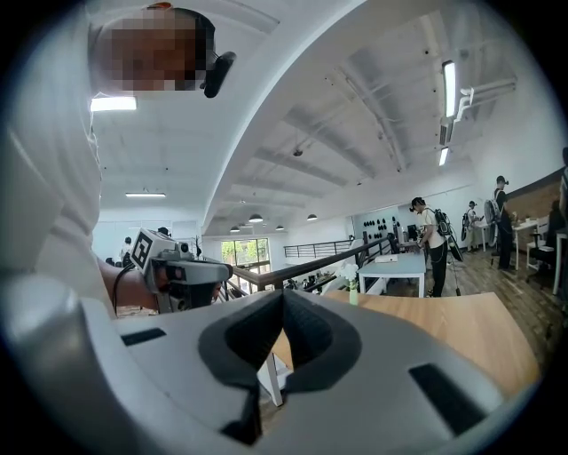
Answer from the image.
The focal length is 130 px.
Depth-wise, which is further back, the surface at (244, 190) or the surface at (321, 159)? surface at (244, 190)
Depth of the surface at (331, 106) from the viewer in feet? 6.6
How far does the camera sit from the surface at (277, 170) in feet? 14.5
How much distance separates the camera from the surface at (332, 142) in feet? 10.4
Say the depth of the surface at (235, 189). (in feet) 16.6
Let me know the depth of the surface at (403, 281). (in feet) 7.4
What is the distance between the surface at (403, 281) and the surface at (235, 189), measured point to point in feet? 19.7
